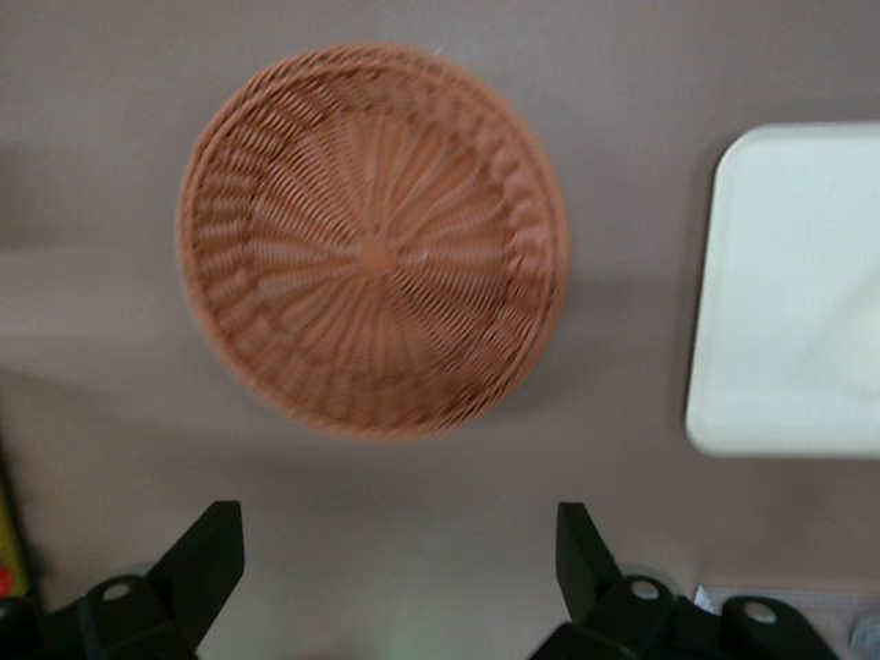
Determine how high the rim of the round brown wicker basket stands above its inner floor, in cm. Approximately 5 centimeters.
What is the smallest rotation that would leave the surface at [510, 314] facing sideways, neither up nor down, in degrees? Approximately 33°.
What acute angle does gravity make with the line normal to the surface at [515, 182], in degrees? Approximately 64°.
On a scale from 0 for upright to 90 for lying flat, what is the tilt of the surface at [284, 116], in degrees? Approximately 29°.
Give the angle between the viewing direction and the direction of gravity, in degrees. Approximately 17°.
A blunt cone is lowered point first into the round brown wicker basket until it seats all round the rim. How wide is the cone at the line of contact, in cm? Approximately 27 centimeters.
